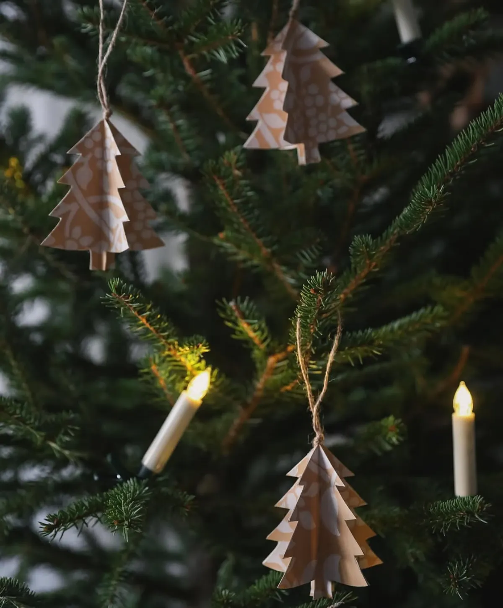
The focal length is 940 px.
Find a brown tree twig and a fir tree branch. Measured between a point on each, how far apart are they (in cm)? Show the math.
Brown tree twig: pixel (256, 239), depth ≈ 59.9 cm
Fir tree branch: pixel (242, 217), depth ≈ 58.7 cm
Offset across the image ≈ 1.5 cm
Depth offset = 59.9 - 58.7 = 1.2 cm
Straight-line distance = sqrt(offset across the image^2 + depth offset^2) = sqrt(1.5^2 + 1.2^2) = 1.9 cm
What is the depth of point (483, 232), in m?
0.712
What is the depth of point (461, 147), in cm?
53.2
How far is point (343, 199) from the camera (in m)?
0.654
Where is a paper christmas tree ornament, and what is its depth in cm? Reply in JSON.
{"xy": [104, 201], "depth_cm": 55.9}
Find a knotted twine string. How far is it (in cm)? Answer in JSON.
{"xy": [308, 383], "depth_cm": 51.6}
